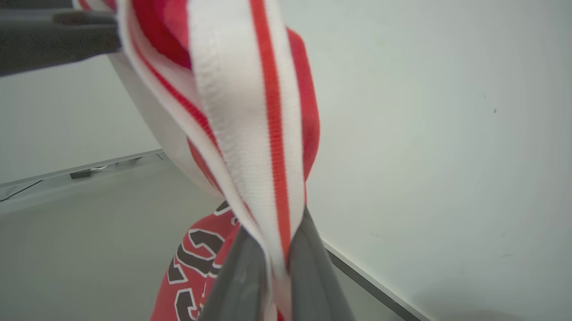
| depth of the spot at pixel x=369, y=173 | 57.6 cm |
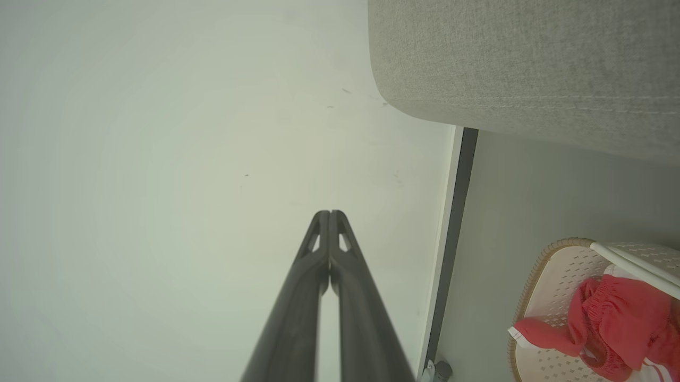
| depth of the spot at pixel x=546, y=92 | 14.7 cm |
